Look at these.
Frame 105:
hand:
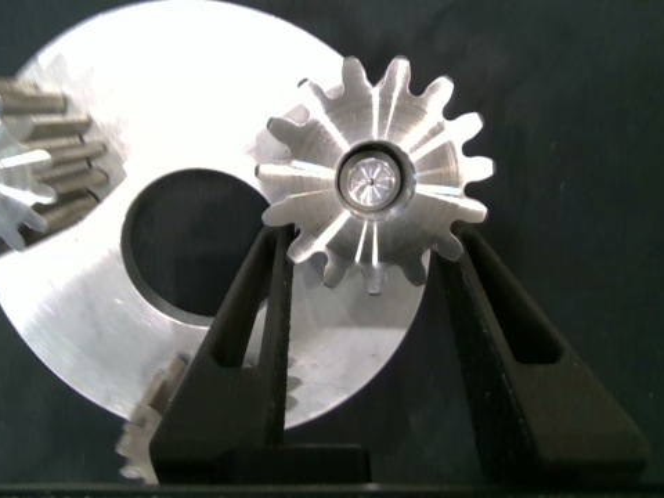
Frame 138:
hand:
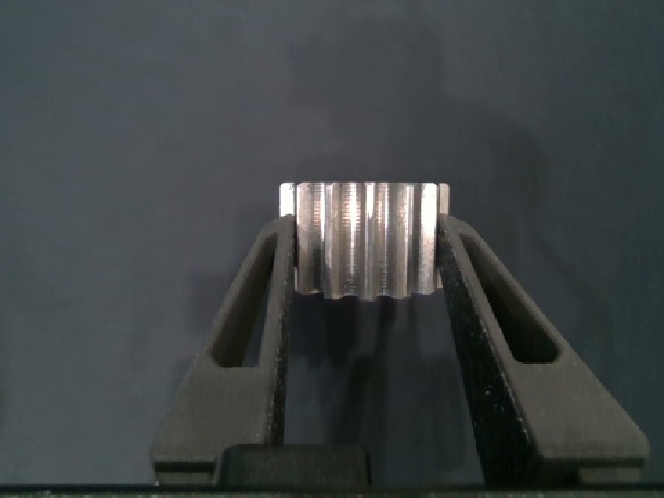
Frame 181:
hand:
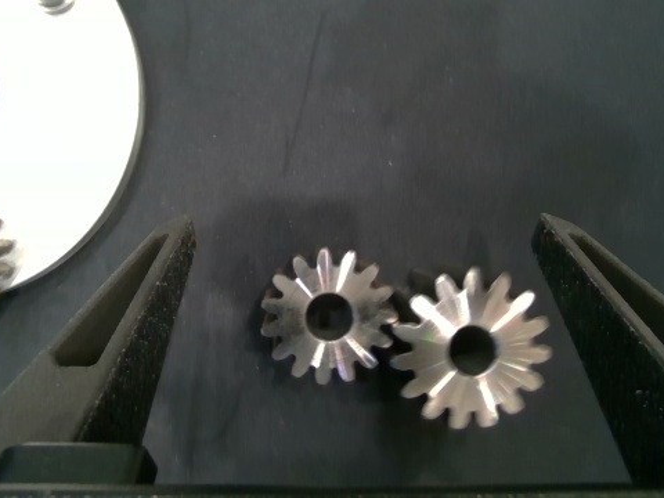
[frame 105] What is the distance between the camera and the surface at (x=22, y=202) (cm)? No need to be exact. 9
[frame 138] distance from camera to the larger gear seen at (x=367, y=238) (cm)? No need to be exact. 11
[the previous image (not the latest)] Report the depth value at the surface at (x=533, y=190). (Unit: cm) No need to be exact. 18
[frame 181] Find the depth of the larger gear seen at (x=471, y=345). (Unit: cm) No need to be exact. 15
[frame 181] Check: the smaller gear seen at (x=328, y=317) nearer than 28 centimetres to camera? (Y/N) Y
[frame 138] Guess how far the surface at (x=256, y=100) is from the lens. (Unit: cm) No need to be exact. 17
